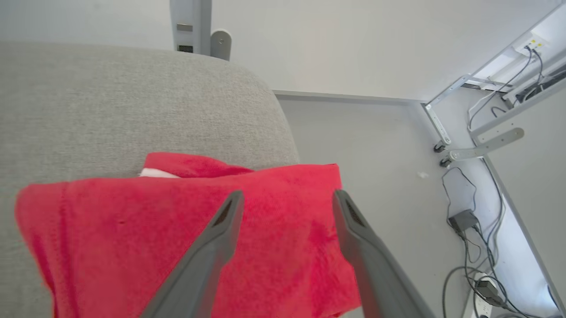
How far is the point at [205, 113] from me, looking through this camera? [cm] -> That's 27.4cm.
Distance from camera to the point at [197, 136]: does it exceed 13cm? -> yes
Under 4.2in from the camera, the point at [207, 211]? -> no
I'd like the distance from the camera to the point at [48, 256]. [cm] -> Close to 12.0cm.
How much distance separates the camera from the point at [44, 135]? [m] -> Its depth is about 0.192m.
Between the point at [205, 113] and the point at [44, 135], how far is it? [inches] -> About 6.0in, straight-line.
